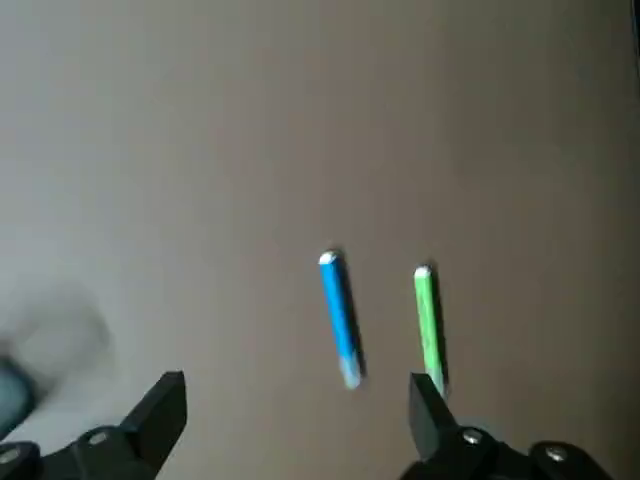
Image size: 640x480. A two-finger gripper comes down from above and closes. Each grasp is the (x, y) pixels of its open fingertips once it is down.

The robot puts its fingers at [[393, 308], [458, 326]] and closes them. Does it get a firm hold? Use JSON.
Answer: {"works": true}

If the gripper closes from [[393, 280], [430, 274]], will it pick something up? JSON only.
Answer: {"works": false, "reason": "off_balance"}

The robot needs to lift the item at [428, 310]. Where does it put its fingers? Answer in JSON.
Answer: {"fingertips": [[408, 328], [445, 321]]}

